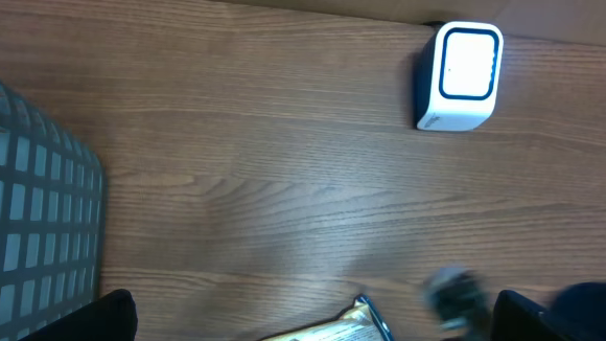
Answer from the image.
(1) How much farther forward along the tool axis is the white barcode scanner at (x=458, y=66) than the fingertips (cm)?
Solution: 37.1
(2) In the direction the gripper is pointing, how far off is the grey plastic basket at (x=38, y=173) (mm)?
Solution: 176
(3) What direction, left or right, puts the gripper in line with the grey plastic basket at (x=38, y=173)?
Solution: left
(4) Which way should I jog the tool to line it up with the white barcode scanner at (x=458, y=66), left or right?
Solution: right
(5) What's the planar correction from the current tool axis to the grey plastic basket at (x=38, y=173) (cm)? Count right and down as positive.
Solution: [-21.6, 3.4]
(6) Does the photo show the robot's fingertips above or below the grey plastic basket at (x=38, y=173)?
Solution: below
